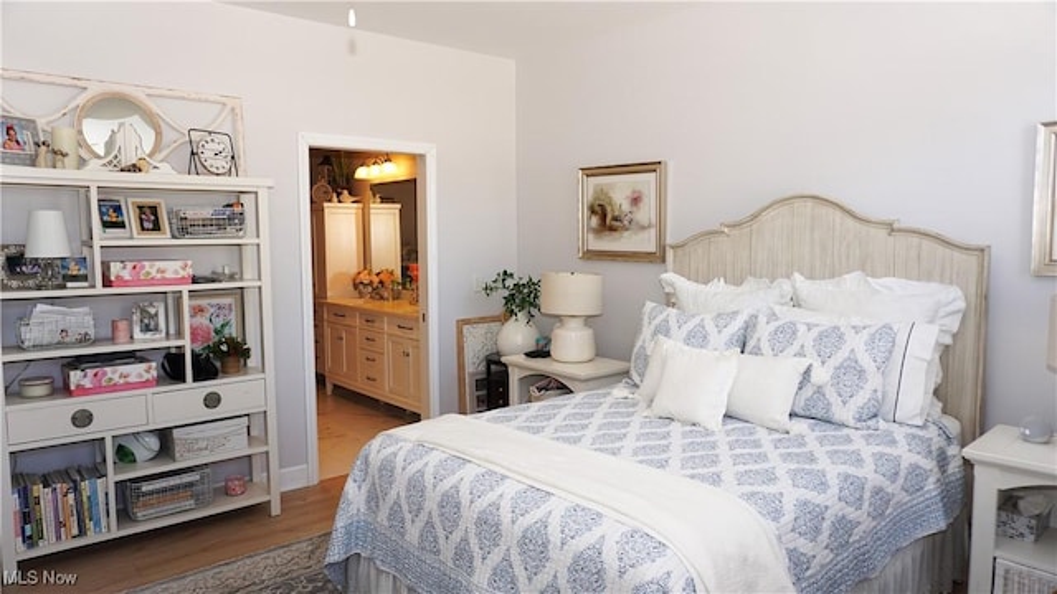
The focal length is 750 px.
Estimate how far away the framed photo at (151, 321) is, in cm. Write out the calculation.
Opposite edges: (149, 301), (149, 340)
Physical size ~ 18.2 cm
Size in the image = 340 - 301 = 39 px
Distance = focal length * physical size / size in the image = 750 * 18.2 / 39 = 350.0 cm
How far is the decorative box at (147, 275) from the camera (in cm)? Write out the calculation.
Opposite edges: (102, 274), (193, 271)
Physical size ~ 40.4 cm
Size in the image = sqrt((193 - 102)**2 + (274 - 271)**2) = 91 px
Distance = focal length * physical size / size in the image = 750 * 40.4 / 91 = 333.0 cm
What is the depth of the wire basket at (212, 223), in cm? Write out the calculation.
Opposite edges: (169, 223), (245, 220)
Physical size ~ 35.7 cm
Size in the image = sqrt((245 - 169)**2 + (223 - 220)**2) = 76 px
Distance = focal length * physical size / size in the image = 750 * 35.7 / 76 = 352.3 cm
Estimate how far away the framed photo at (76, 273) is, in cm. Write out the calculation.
Opposite edges: (74, 256), (74, 288)
Physical size ~ 13.5 cm
Size in the image = 288 - 256 = 32 px
Distance = focal length * physical size / size in the image = 750 * 13.5 / 32 = 316.4 cm
